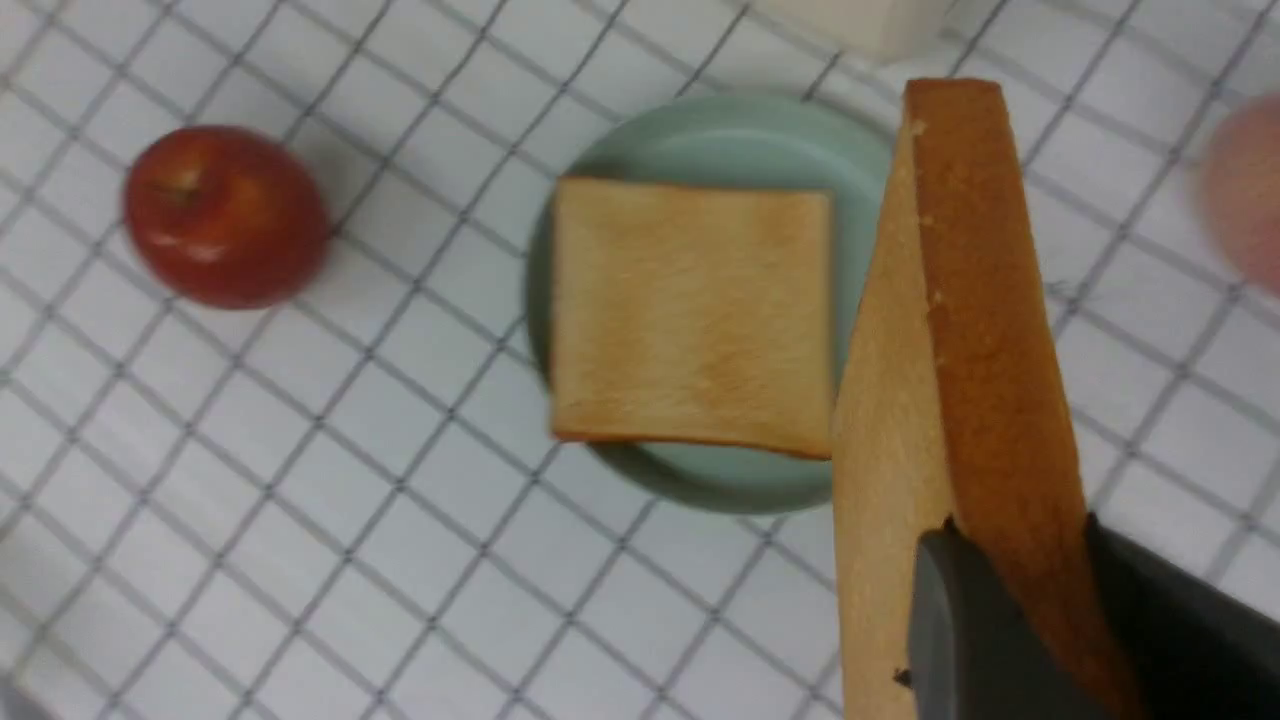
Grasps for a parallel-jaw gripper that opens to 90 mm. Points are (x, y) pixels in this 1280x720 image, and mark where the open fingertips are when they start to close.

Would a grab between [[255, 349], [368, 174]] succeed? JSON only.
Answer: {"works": false, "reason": "slips"}

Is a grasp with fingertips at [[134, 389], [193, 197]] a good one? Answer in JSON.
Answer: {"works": false, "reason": "finger_hits_object"}

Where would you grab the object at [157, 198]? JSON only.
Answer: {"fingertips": [[189, 315], [288, 134]]}

